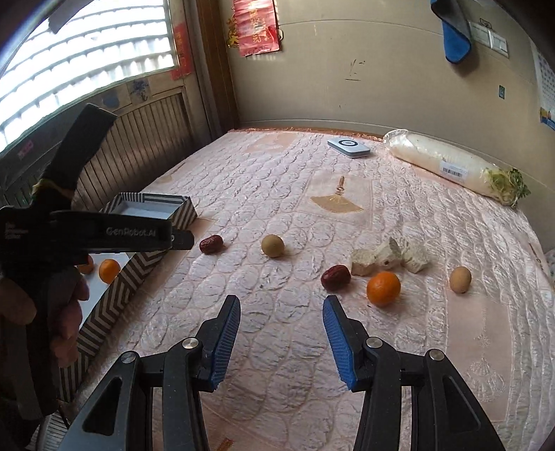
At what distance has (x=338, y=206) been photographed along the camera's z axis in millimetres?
292

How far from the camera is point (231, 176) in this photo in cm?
39.8

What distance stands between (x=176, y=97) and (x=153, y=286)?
0.649 meters

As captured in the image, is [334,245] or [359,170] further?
[359,170]

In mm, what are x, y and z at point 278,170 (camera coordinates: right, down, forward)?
(3, -103, 393)

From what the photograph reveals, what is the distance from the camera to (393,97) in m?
0.557

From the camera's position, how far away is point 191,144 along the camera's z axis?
0.702 meters

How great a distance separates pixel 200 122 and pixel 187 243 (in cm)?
68.7

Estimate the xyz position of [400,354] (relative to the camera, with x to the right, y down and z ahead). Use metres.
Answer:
(0.049, 0.049, 0.064)

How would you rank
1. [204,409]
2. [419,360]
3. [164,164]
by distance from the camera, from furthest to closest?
[164,164] > [204,409] > [419,360]

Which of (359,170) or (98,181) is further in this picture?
(98,181)

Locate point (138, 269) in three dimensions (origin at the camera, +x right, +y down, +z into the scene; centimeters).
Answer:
(-16.4, 4.8, 21.4)

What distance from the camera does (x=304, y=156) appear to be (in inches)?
17.00

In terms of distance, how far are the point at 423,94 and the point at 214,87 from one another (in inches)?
28.95

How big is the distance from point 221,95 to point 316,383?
895 mm

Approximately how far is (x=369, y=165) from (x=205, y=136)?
2.028ft

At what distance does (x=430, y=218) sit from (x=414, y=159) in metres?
0.168

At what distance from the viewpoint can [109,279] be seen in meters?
0.213

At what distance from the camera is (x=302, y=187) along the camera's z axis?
0.339 meters

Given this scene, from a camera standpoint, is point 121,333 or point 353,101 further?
point 353,101

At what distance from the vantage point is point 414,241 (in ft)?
0.739

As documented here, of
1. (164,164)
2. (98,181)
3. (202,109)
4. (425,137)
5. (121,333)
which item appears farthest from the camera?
(202,109)

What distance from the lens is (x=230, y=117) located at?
0.796 metres
